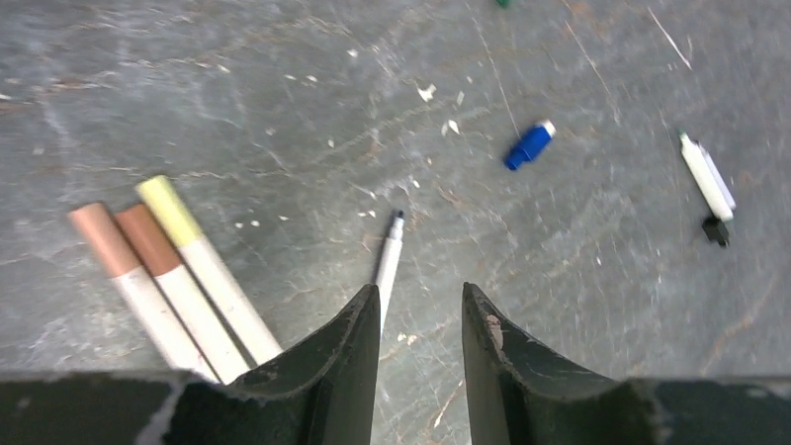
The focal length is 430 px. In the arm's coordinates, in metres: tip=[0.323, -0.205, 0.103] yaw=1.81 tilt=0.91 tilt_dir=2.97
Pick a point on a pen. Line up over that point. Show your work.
Pen: at (386, 276)
Going straight down, the gripper lands at: (344, 263)
Gap right in the picture ≈ 0.022 m
Gap up in the picture ≈ -0.008 m
Picture right, in the arm's axes = (cos(yaw), sin(yaw)) = (cos(1.81), sin(1.81)) = (-0.237, 0.972)
Picture up, in the arm's axes = (-sin(yaw), cos(yaw)) = (-0.972, -0.237)
Move = gap right × picture right + gap up × picture up = 0.022 × (-0.237, 0.972) + (-0.008) × (-0.972, -0.237) = (0.003, 0.023) m
New position = tip + move = (0.323, -0.205) + (0.003, 0.023) = (0.326, -0.182) m
Length of the move = √(0.003² + 0.023²) = 0.023 m
Lined up already (within 0.02 m)? 0.023 ≥ 0.02, so no
